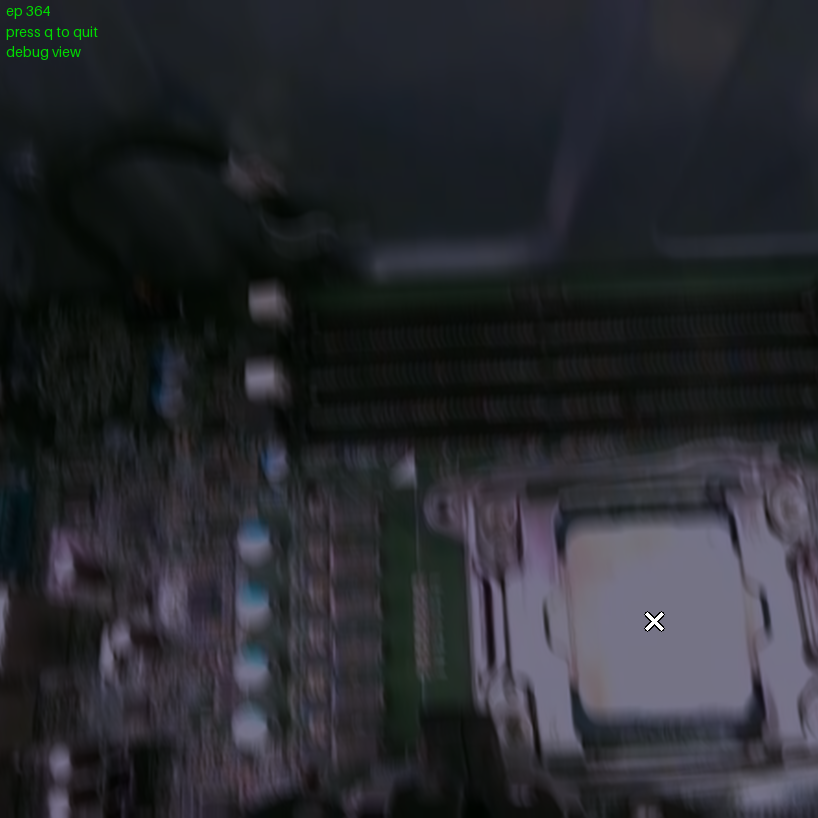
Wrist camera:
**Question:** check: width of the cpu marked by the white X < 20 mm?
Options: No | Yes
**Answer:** No

